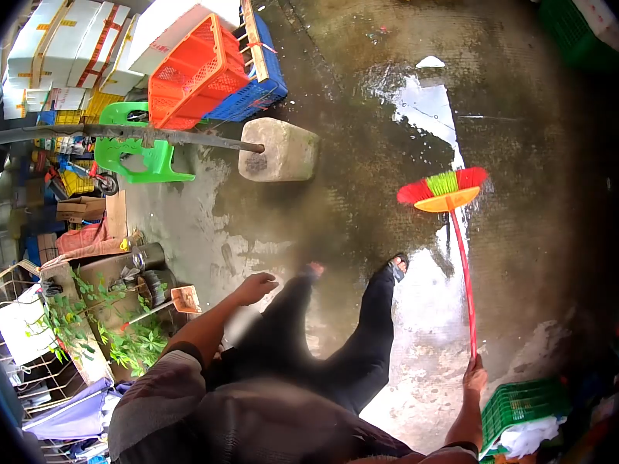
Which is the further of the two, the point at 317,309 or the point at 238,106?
the point at 317,309

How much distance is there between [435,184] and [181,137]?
976mm

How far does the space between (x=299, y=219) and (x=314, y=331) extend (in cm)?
65.8

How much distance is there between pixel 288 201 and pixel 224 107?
607 mm

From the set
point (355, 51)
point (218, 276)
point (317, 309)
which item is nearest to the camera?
point (355, 51)

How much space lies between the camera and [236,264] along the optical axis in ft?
4.848

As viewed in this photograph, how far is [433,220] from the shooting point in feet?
3.152

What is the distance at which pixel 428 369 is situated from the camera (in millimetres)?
1070

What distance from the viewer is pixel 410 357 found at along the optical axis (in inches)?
43.34

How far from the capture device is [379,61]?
905 millimetres

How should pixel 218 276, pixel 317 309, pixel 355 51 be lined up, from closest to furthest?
pixel 355 51, pixel 317 309, pixel 218 276

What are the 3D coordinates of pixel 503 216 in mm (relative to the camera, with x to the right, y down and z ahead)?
(874, -62, 806)

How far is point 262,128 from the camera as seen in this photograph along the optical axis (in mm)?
860

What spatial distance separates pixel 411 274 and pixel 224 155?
1.284 m

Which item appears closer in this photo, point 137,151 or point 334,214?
point 334,214

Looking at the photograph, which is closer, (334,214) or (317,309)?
(334,214)

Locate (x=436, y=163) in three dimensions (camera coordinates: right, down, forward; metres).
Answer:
(0.558, -0.296, 0.902)

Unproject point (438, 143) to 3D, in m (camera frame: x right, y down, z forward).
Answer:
(0.568, -0.386, 0.884)

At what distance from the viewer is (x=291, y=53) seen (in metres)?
1.061

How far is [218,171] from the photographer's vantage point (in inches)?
55.42

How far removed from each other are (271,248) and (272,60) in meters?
1.043

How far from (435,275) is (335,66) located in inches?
47.37

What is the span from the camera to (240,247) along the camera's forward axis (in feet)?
4.716
